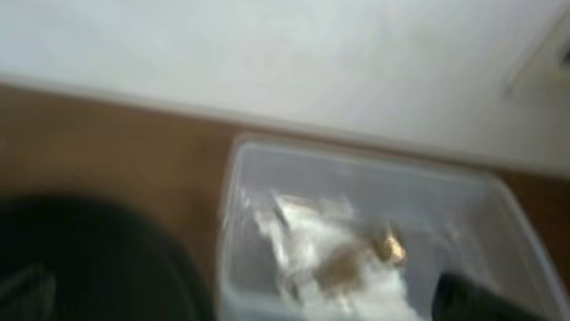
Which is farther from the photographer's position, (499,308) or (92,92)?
(92,92)

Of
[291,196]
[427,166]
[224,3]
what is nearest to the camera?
[224,3]

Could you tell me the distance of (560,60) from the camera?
19.65 inches

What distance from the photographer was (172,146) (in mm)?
528

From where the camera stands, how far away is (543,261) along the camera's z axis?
0.42m

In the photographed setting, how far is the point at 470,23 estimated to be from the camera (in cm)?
46.7

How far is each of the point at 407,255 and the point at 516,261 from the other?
0.359 feet

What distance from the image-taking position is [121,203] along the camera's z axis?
44.2cm

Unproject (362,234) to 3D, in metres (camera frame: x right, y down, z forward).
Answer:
(0.089, 0.087, 0.485)

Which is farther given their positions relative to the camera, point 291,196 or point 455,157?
point 455,157

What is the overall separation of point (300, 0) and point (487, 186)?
309 mm

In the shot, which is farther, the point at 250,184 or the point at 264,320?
the point at 250,184

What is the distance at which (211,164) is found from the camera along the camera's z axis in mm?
522

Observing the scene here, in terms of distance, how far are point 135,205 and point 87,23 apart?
246 millimetres

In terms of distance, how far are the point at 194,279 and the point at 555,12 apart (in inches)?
18.97

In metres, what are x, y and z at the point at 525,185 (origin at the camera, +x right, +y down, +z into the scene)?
(0.353, 0.036, 0.630)

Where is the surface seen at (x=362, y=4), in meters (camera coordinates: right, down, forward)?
(0.086, -0.176, 0.451)

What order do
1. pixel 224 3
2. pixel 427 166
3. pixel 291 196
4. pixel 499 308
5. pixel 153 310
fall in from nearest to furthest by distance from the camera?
pixel 499 308 → pixel 153 310 → pixel 224 3 → pixel 291 196 → pixel 427 166

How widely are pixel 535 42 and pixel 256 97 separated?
1.110 feet

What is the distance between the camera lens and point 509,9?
1.490 ft

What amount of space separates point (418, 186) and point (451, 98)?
0.433 feet

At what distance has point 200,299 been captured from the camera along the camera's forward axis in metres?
0.39

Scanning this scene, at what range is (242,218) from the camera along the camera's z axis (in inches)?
18.68
